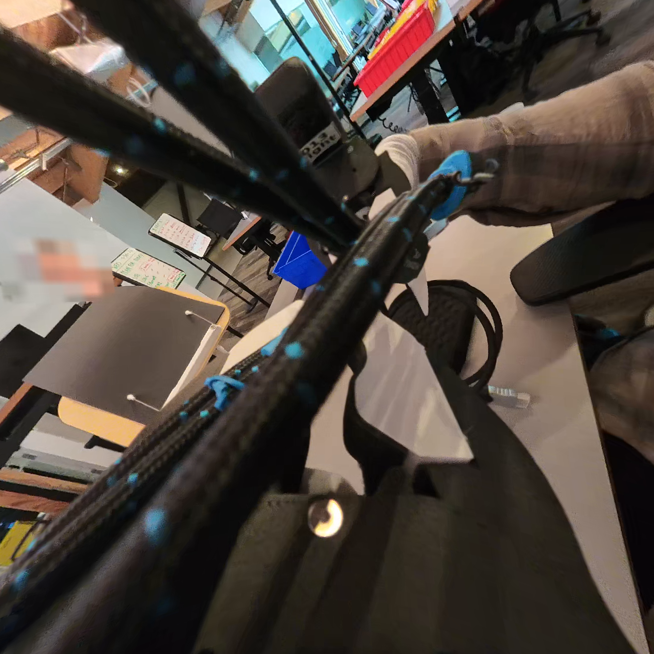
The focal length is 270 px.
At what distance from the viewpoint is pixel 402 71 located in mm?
1393

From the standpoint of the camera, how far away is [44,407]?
4.305ft

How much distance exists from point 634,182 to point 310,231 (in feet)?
1.156

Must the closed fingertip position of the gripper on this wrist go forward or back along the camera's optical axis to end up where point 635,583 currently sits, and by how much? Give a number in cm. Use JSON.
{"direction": "forward", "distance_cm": 4.5}

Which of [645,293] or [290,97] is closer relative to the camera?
[290,97]

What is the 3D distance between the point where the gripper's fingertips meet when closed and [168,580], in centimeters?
11.5

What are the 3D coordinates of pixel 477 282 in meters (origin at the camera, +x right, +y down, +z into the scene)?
(0.222, -0.065, 0.406)

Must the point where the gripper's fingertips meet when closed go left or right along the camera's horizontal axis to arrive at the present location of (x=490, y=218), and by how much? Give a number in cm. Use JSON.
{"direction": "right", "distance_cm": 19.0}

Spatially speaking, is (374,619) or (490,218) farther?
(490,218)

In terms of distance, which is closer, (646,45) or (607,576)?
(607,576)

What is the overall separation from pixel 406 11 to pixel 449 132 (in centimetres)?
228.5

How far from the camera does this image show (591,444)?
0.234 meters

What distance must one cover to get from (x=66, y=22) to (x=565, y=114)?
5.214 m

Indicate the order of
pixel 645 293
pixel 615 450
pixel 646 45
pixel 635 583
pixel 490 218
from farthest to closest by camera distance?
pixel 646 45 → pixel 645 293 → pixel 490 218 → pixel 615 450 → pixel 635 583

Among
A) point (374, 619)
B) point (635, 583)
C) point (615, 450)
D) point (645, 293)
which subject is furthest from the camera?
point (645, 293)

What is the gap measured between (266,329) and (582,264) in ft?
1.139

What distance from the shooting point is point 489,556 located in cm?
4.4

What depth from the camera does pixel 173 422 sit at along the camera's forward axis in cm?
7.0

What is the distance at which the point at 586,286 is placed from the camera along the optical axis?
0.911ft

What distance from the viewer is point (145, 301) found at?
26.45 inches

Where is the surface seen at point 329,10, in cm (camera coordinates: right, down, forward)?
(3.8, -543.0, 471.1)

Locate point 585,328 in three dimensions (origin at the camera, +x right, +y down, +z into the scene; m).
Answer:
(0.528, 0.002, 0.562)

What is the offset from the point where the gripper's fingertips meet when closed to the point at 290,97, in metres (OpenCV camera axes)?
(-0.022, -0.126, 0.021)

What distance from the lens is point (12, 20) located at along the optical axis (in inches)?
94.46

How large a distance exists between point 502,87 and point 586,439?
9.777 ft

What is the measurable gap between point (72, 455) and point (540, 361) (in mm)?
4280

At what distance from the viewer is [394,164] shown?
214 mm
